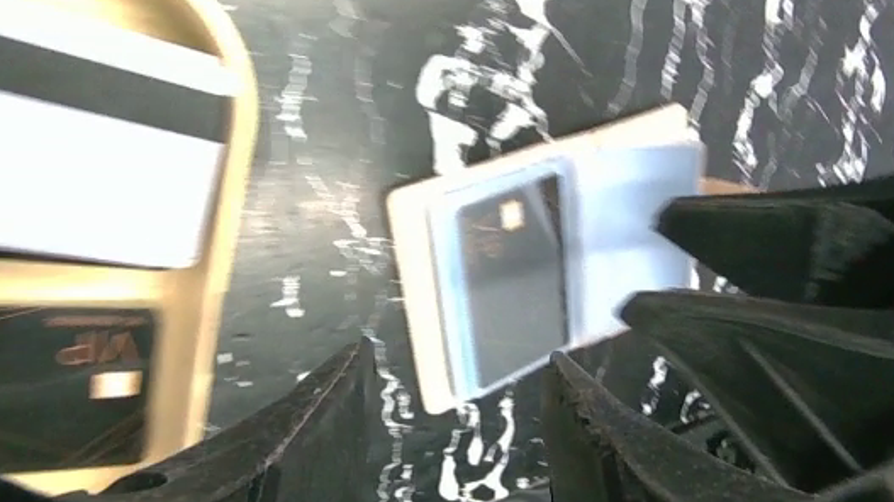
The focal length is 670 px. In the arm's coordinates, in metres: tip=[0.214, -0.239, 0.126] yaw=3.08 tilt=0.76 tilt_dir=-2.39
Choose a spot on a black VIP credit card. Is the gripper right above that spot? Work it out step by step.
Black VIP credit card: pixel (39, 387)
Where the gripper would land: (288, 242)
Gap right in the picture ≈ -0.083 m
Gap up in the picture ≈ -0.031 m
Picture right, in the arm's axes = (cos(yaw), sin(yaw)) = (cos(3.08), sin(3.08)) = (-0.998, 0.062)
Picture up, in the arm's axes = (-sin(yaw), cos(yaw)) = (-0.062, -0.998)
Move = gap right · picture right + gap up · picture up = -0.083 · (-0.998, 0.062) + (-0.031) · (-0.062, -0.998) = (0.085, 0.026) m
New position = tip + move = (0.214, -0.239) + (0.085, 0.026) = (0.299, -0.213) m
Distance to move = √(0.085² + 0.026²) = 0.089 m
Lined up (within 0.02 m)? 0.089 ≥ 0.02, so no
